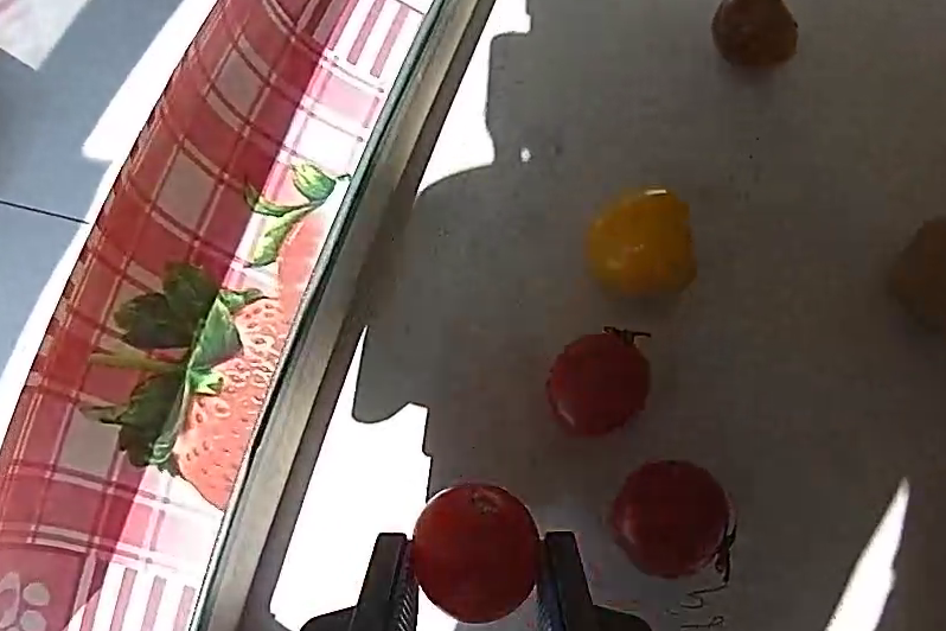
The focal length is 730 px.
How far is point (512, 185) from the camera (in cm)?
16.4
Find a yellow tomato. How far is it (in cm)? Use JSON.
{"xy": [637, 238], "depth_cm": 14.2}
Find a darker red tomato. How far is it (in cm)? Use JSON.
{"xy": [598, 377], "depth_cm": 13.9}
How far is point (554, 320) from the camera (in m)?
0.158
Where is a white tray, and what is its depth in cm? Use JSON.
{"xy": [564, 68], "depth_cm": 17.3}
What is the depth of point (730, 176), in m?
0.170
